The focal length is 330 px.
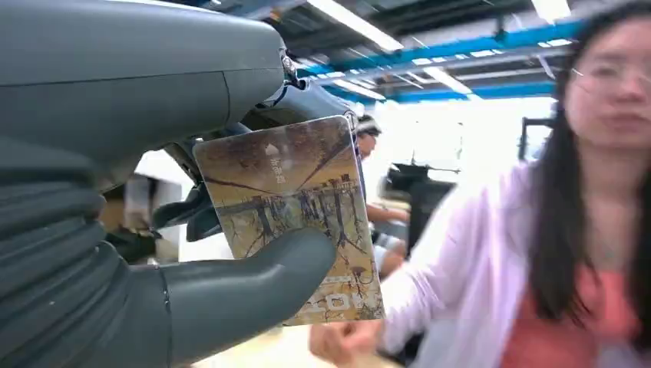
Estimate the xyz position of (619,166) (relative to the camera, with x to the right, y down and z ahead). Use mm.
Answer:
(441, -28, 492)

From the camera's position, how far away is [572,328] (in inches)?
20.21

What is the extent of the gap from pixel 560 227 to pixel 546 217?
2.4cm

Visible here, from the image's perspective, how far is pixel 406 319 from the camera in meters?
0.579

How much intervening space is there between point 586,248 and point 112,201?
3.913 feet

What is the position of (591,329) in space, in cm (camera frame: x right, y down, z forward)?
(40.5, 21.8, 50.1)

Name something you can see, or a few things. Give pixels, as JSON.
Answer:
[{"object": "printed card", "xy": [295, 211]}]

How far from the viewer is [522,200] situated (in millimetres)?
564

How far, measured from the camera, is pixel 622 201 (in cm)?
49.7

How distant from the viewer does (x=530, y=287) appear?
1.770 ft

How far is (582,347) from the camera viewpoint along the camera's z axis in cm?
51.0

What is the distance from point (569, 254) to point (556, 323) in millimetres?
113

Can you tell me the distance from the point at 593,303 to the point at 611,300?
23mm

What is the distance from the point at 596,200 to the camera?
0.512 m

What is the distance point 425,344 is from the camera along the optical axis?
62.9 centimetres
